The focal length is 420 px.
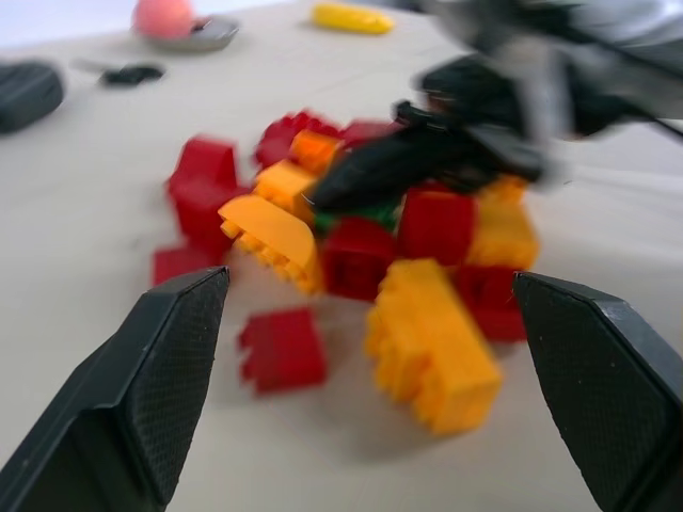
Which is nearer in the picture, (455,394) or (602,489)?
(602,489)

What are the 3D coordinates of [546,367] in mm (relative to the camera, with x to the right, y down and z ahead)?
(42, 22, 84)

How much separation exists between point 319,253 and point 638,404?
0.156 metres

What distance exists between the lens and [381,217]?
213 millimetres

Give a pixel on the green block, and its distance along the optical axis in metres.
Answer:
[385, 214], 0.212 metres

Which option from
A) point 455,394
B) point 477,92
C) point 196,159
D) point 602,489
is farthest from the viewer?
point 196,159

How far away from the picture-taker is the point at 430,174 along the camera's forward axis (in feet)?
0.647

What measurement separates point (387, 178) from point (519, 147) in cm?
6.1

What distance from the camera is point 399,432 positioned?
0.532 ft

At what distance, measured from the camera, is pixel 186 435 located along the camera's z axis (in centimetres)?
7.3

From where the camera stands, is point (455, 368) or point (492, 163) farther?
point (492, 163)

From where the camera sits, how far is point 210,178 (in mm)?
244

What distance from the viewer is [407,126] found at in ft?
0.671

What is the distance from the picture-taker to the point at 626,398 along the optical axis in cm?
6.3

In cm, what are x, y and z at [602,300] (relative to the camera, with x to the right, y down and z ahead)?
(4.7, 0.8, 7.5)

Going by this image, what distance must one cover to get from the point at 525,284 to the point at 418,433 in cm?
9.0

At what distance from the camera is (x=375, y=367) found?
0.605 feet
